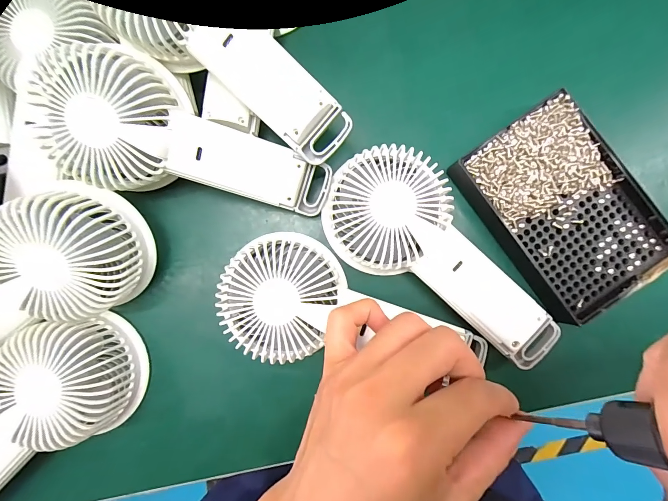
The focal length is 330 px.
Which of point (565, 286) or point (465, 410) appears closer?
point (465, 410)

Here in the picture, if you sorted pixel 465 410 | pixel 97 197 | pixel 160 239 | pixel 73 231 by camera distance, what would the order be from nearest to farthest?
pixel 465 410 < pixel 73 231 < pixel 97 197 < pixel 160 239

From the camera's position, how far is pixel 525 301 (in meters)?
0.214

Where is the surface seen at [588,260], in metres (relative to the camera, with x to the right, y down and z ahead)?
(0.176, 0.007, 0.226)

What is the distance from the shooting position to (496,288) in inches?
8.40

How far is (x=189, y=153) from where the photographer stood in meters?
0.206

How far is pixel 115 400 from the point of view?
20.8 cm

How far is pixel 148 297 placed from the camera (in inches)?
9.54

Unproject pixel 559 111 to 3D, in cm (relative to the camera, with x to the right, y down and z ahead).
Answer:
(15.2, -9.3, 22.0)

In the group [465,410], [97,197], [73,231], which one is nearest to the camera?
[465,410]

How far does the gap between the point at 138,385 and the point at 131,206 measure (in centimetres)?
12.7

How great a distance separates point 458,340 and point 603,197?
162mm

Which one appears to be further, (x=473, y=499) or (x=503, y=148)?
(x=503, y=148)

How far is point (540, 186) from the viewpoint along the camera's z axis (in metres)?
0.223

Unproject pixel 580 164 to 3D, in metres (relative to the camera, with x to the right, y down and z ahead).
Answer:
(0.169, -0.059, 0.224)

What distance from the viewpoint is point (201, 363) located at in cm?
23.8

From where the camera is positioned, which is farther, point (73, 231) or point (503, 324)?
point (503, 324)

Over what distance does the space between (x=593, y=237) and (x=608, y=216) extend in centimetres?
1.8

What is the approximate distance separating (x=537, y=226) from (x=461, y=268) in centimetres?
6.8

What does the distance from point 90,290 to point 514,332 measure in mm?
269

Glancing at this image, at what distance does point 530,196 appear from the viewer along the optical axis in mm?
223

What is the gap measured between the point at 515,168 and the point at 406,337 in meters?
0.141

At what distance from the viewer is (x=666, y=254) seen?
0.732ft
